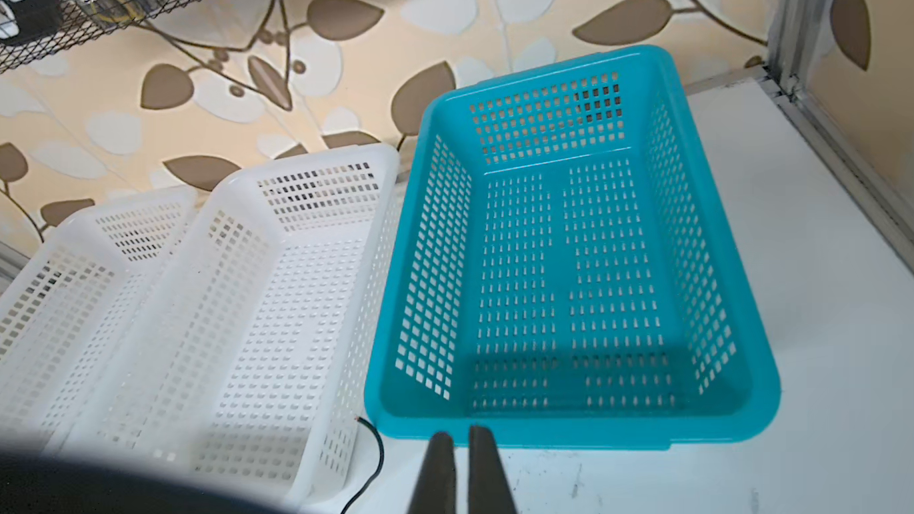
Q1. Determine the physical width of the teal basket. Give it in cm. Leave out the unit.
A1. 26.1

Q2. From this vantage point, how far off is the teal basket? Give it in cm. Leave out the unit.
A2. 41.0

